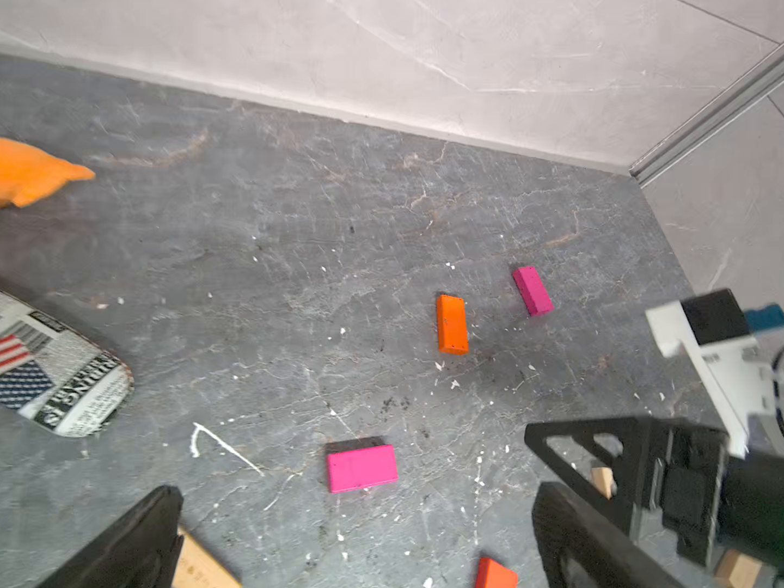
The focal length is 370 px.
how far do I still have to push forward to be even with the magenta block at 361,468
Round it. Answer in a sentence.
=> To be level with the magenta block at 361,468, the gripper must still advance 6 inches.
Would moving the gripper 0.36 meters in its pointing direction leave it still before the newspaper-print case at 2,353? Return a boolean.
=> false
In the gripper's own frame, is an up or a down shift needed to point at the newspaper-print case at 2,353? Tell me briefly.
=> Move down.
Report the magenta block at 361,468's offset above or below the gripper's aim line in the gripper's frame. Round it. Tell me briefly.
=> Move 7 inches down.
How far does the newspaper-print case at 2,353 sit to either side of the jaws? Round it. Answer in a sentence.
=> The side offset from the fingertips to the newspaper-print case at 2,353 works out to 10 inches left.
